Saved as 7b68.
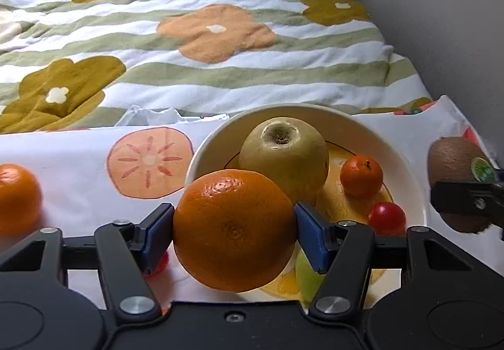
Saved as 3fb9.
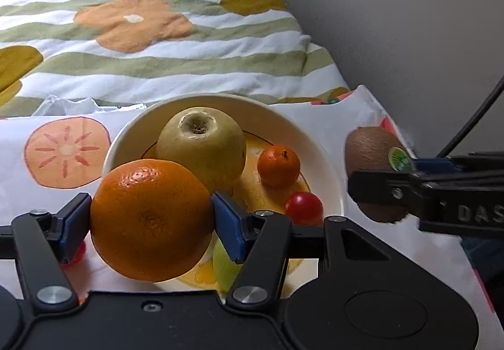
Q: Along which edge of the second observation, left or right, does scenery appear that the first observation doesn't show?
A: right
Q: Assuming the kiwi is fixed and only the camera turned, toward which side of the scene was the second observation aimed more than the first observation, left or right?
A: right
